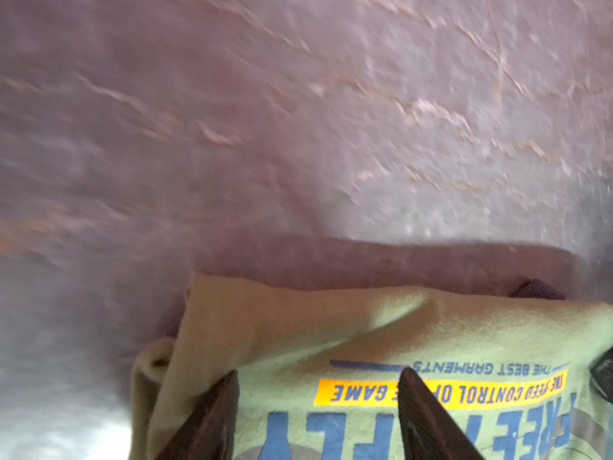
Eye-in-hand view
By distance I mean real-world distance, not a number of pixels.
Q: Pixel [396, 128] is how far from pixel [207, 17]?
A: 8.4 cm
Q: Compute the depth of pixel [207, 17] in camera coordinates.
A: 9.7 cm
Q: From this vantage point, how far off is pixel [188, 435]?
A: 7.1 cm
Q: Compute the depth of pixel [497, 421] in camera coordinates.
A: 14.8 cm
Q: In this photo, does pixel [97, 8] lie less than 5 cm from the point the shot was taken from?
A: No
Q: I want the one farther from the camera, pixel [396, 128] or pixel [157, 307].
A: Pixel [396, 128]
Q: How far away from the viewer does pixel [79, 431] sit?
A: 9.6 cm
